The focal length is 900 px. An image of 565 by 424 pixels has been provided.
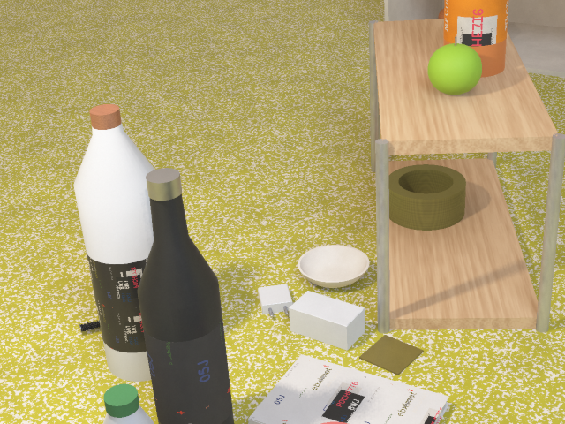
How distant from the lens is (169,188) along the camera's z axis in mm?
778

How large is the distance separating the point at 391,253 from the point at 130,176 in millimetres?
422

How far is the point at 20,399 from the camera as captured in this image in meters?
1.000

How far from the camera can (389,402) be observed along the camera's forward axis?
94.2 centimetres

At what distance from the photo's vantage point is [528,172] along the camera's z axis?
4.651 ft

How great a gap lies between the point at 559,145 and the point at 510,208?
387 millimetres

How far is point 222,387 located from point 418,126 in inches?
13.88

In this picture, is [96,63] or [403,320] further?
[96,63]

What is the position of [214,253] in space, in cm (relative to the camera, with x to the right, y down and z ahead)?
(-9.4, 5.8, 125.5)

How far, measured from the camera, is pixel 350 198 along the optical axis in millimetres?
1378

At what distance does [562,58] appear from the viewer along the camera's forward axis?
72.25 inches

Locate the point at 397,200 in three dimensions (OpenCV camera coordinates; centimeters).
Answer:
(15.8, -1.5, 124.7)

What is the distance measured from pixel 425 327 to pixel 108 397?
16.81 inches

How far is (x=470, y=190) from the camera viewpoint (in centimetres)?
134.2

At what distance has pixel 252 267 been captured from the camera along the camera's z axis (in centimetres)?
121.9

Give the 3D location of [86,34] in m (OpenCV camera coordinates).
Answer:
(-0.488, -0.440, 2.236)

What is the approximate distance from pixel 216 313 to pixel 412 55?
525 mm

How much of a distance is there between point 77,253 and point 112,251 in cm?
36.1

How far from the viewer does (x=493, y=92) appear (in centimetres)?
106.4
